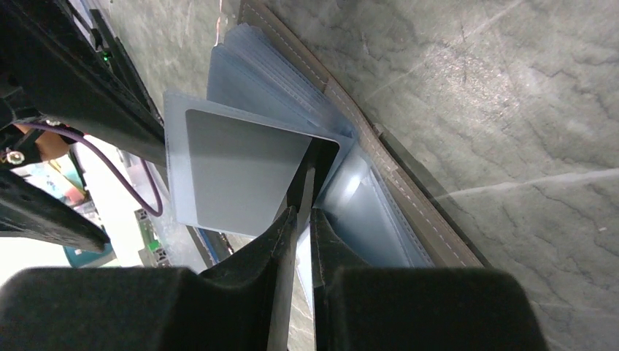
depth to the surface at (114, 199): 104 inches.
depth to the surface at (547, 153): 3 inches.
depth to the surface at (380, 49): 4 inches.
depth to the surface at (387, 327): 1 inch.
